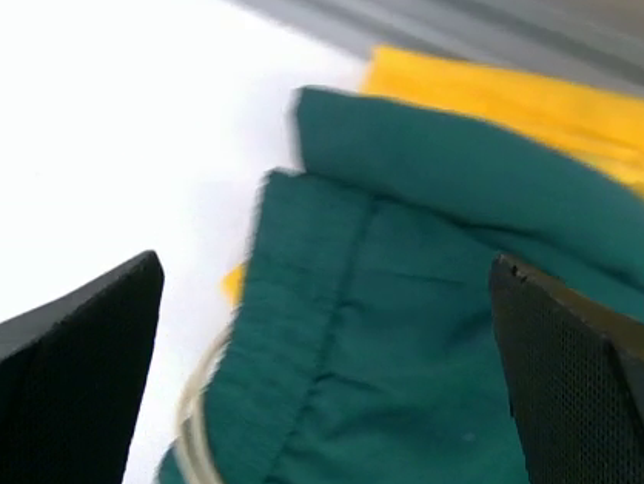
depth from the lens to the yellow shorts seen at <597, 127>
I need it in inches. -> Approx. 11.8 inches
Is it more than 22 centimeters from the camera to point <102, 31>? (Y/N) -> Y
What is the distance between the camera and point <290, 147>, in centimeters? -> Approx. 40.8 centimeters
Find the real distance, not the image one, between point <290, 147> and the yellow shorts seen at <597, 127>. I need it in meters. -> Approx. 0.192 meters
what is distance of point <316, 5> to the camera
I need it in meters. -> Approx. 0.407 meters
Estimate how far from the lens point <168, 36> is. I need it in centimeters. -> Approx. 45.4 centimeters
